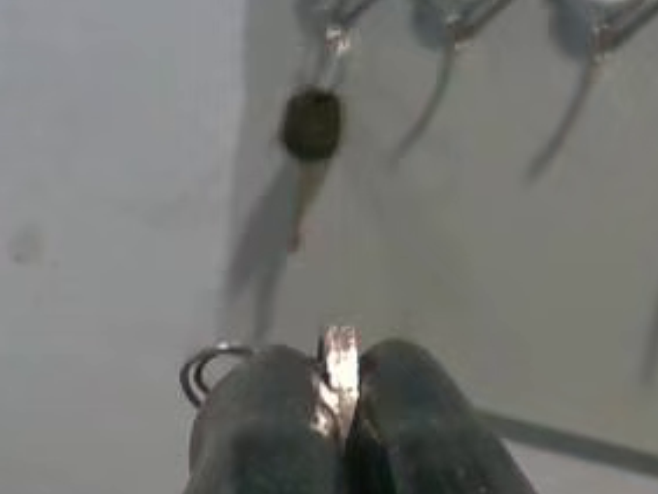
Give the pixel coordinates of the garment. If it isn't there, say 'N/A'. N/A
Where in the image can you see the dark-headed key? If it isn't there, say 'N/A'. [309, 129]
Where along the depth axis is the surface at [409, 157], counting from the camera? about 17.5 inches
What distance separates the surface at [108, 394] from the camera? about 21.2 inches
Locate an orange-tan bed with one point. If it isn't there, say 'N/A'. N/A
